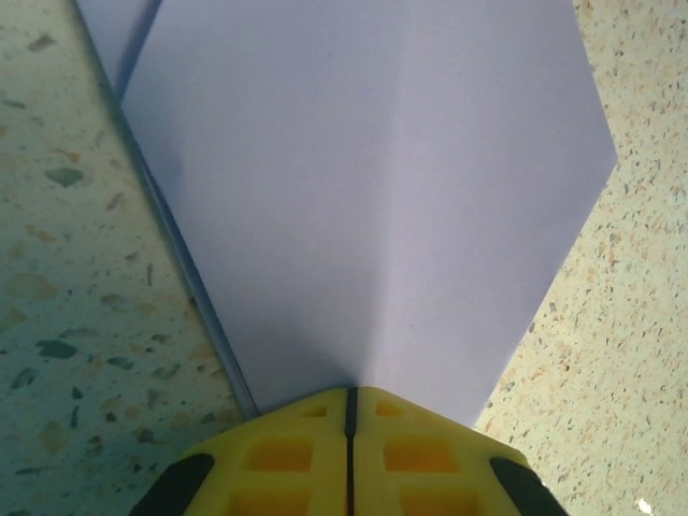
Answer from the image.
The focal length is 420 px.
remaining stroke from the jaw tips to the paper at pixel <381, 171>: 17 mm
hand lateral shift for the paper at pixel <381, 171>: 6 mm right
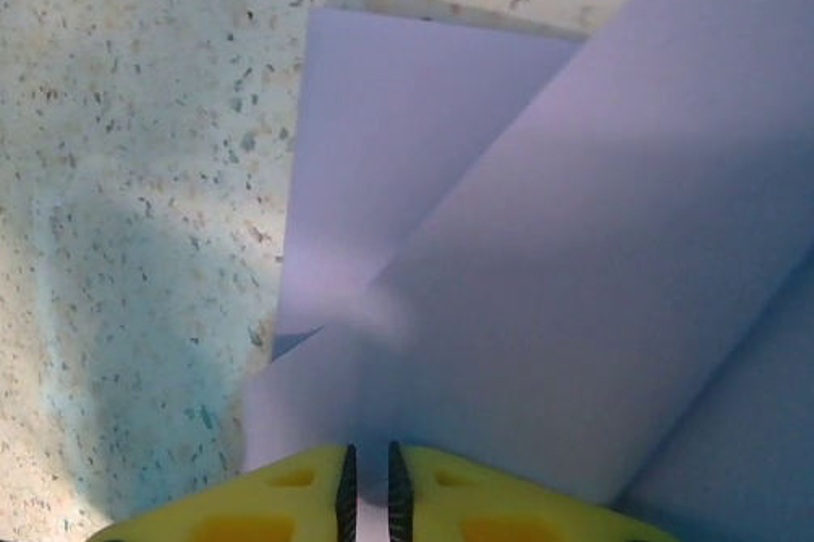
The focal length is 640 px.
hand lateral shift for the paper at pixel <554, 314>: 21 mm right
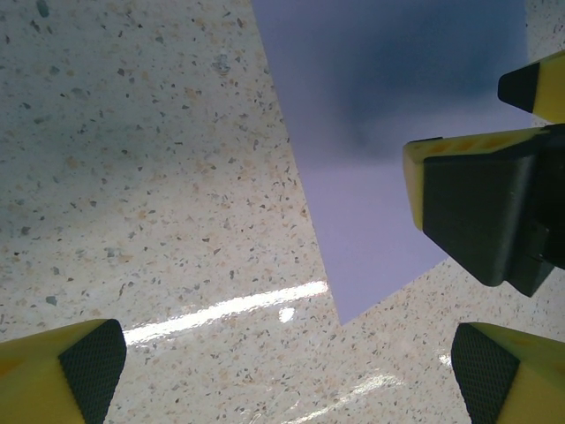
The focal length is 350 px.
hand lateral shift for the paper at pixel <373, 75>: 45 mm right
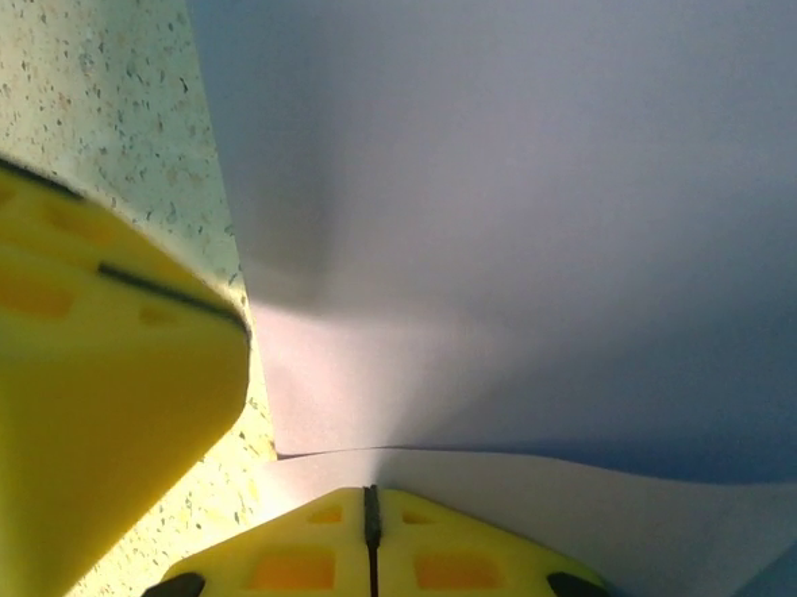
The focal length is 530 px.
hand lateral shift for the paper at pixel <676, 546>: 36 mm right
